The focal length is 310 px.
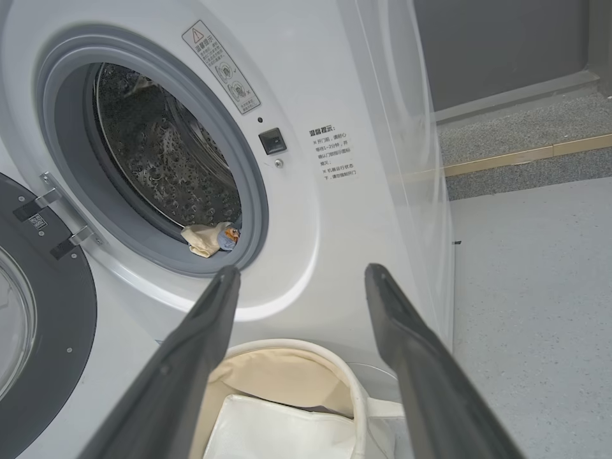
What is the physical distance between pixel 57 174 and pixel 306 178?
41.0 centimetres

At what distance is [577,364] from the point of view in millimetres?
488

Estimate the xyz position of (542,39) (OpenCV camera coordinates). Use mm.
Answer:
(710, -571, 919)

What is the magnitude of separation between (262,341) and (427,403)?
0.453m

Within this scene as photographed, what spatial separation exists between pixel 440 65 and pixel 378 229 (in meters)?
0.972

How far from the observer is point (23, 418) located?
0.436 m

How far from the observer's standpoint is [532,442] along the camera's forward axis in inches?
16.87

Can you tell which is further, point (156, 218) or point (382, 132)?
point (156, 218)

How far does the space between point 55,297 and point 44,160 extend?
21.0cm

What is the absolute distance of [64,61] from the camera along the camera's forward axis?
0.332m

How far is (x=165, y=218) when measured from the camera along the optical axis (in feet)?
1.870

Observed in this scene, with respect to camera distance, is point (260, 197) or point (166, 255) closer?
point (260, 197)

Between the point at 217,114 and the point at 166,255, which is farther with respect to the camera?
the point at 166,255

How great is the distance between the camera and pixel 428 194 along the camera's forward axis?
18.21 inches

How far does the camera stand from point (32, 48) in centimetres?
33.8

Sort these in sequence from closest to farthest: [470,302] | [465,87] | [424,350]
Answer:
[424,350], [470,302], [465,87]

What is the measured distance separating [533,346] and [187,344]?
0.647 meters

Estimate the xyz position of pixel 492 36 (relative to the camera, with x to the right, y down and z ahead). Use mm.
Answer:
(570, -590, 946)

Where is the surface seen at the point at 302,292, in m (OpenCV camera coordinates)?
(-0.005, 0.082, 0.407)

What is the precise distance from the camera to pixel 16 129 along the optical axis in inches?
17.04

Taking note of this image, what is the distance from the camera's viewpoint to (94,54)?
31.4cm

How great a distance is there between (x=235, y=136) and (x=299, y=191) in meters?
0.085

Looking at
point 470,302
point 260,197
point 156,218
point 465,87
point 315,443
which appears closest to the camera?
point 260,197
